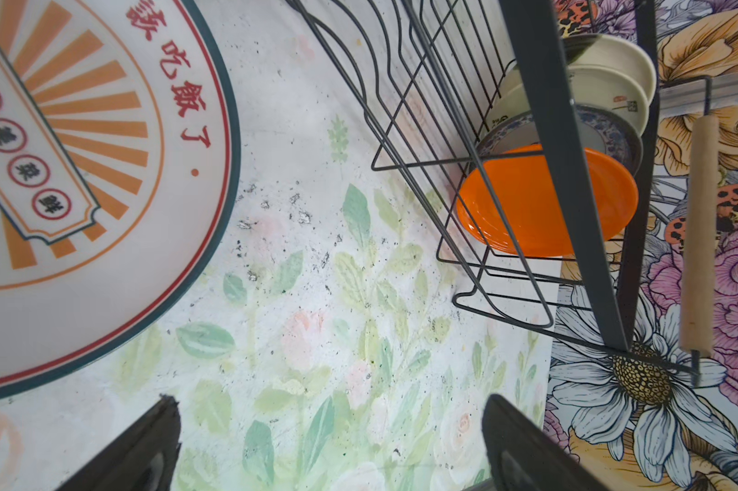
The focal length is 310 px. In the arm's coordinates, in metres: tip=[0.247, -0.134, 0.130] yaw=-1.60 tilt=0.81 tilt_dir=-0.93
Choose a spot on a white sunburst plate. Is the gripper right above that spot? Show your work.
White sunburst plate: at (74, 153)
Where the gripper would land: (202, 331)
Offset right in the image ~ -0.060 m
Offset up in the image ~ 0.083 m
Image right, in the arm's axes = (cos(yaw), sin(yaw)) = (cos(-1.60), sin(-1.60)) = (-0.029, -1.000)
Image up, in the arm's axes = (-sin(yaw), cos(yaw)) = (1.000, -0.029)
Move = offset right * image right + offset up * image up = -0.060 * (-0.029, -1.000) + 0.083 * (1.000, -0.029) = (0.085, 0.058) m
New position = tip + move = (0.247, -0.134) + (0.085, 0.058) = (0.332, -0.076) m
Distance to move = sqrt(0.085**2 + 0.058**2) = 0.103 m
Lined up (within 0.02 m)? 0.103 >= 0.02, so no
